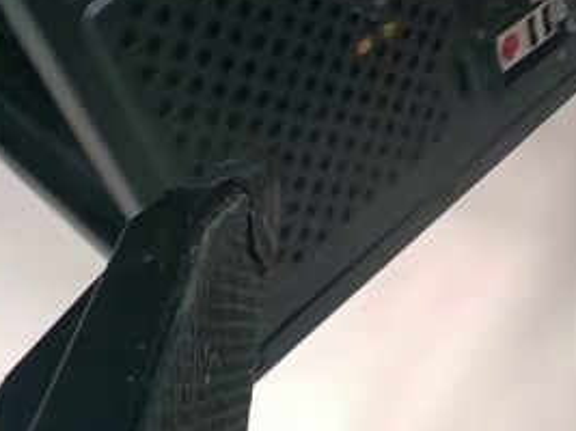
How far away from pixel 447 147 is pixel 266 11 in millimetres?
95

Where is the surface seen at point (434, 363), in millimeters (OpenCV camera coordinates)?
(45, 45, 264)

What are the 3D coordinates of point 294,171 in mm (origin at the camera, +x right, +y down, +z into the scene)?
(2, -13, 251)

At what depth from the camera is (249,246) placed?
96 mm

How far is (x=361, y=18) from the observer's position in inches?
9.61

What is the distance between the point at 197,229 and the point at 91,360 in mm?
17

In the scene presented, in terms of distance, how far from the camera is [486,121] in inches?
11.83

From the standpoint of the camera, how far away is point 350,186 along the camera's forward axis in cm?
26.9

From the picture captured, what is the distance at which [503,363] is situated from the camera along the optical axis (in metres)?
0.254

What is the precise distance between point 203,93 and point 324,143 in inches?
1.85

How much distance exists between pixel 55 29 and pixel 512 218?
17.0cm

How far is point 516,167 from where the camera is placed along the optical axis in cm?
31.1

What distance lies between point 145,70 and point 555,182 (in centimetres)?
15.9

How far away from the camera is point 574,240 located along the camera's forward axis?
10.94 inches

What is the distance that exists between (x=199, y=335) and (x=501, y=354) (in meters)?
0.196

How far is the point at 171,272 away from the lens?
0.076 metres

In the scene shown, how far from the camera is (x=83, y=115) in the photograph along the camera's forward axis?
0.679ft

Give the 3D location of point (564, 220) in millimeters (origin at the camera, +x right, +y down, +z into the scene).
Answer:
(95, 2, 286)
